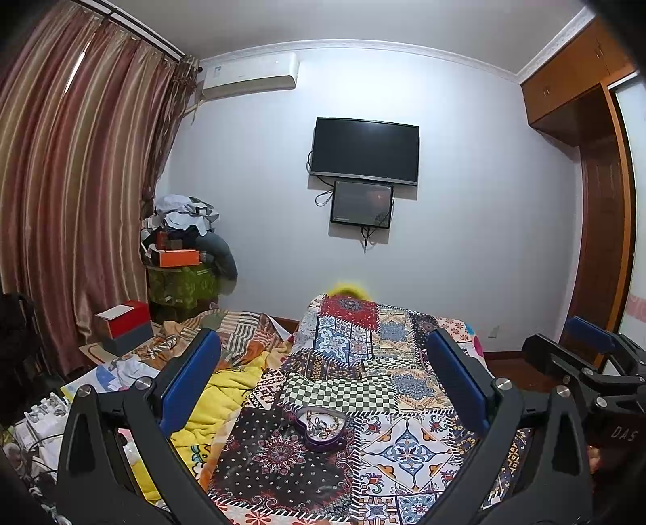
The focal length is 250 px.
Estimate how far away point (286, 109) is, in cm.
164.4
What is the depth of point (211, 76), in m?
1.557
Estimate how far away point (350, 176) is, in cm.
158.4
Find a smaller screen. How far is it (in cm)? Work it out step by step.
Position in the image: (362, 203)
Endpoints: (331, 200), (392, 208)
Apparent size = √((392 - 331)² + (208 - 200)²) = 62 px
Real size ≈ 40.4 cm
Depth = focal length × real size / apparent size = 250 × 40.4 / 62 = 162.9 cm
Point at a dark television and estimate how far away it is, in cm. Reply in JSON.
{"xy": [365, 150], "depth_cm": 154.5}
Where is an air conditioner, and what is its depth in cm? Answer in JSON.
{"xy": [250, 76], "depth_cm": 151.2}
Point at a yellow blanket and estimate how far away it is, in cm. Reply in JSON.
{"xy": [214, 408], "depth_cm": 46.0}
